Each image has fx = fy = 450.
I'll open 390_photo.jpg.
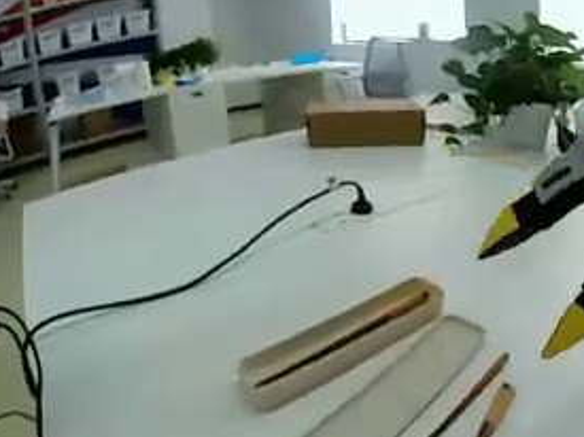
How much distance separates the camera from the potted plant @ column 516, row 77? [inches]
It's 39.4 inches away.

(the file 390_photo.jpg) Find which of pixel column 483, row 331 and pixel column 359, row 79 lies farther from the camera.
Pixel column 359, row 79 is the more distant one.

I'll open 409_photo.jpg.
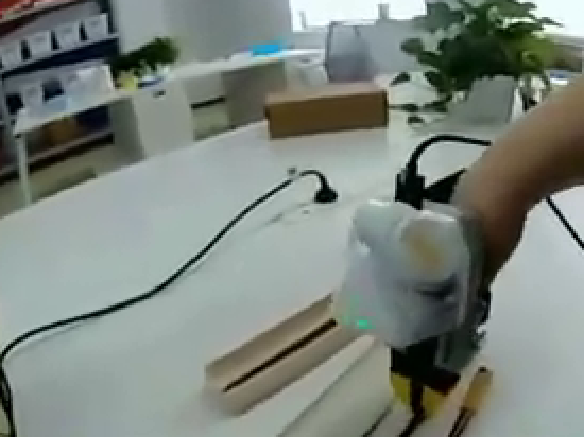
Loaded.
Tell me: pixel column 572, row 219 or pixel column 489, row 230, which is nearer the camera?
Pixel column 489, row 230 is nearer the lens.

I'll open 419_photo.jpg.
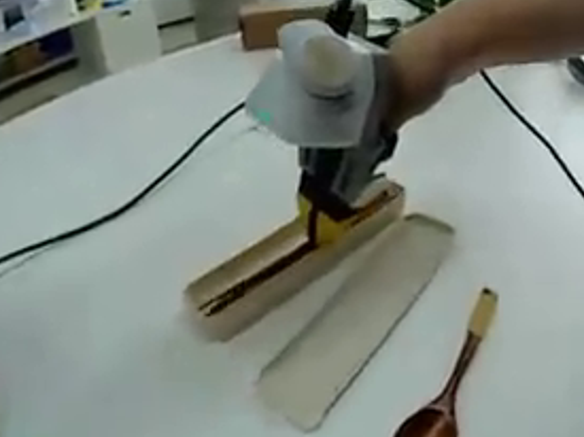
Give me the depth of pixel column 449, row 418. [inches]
Pixel column 449, row 418 sits about 9.9 inches away.

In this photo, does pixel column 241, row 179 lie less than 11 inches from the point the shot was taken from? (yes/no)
No

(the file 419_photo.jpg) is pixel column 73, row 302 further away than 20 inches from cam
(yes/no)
No

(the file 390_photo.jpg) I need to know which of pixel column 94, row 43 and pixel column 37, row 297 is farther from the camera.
Pixel column 94, row 43 is the farther one.

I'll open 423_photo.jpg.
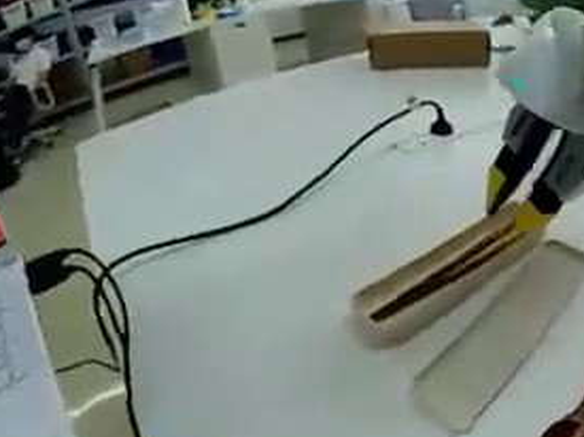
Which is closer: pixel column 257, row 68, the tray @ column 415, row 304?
The closer one is the tray @ column 415, row 304.

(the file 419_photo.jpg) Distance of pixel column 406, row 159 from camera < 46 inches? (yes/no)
Yes

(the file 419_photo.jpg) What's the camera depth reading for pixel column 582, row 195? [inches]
It's 17.6 inches away.

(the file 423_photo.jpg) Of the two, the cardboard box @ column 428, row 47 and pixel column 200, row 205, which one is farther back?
The cardboard box @ column 428, row 47 is further.

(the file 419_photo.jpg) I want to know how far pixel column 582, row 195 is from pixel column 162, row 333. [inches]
~18.7 inches

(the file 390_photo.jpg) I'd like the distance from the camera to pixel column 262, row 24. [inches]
Maybe 208.6 inches.

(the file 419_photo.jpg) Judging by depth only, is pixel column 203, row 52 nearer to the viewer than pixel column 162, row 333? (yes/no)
No

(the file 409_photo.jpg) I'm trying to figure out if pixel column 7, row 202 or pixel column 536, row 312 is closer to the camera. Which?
Pixel column 536, row 312 is in front.

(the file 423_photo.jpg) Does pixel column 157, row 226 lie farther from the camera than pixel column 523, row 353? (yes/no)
Yes

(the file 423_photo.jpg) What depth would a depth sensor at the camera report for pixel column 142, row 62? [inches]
The depth is 158.4 inches.

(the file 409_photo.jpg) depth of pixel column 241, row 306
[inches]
Maybe 19.3 inches.

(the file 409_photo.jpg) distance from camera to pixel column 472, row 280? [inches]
I'd estimate 9.2 inches.

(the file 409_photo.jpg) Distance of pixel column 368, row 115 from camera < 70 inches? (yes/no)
Yes

